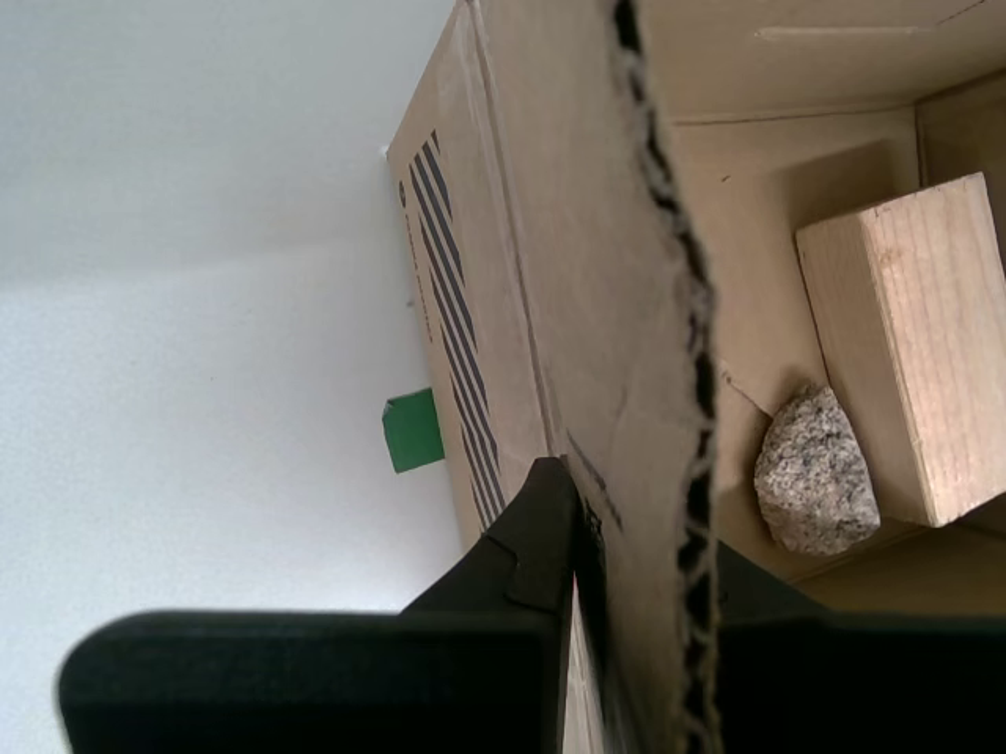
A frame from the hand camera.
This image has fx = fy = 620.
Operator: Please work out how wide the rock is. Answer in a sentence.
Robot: That'd be about 4.2cm.
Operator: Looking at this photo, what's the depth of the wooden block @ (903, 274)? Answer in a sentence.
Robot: That's 21.9cm.
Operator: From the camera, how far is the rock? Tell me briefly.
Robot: Roughly 23.8cm from the viewpoint.
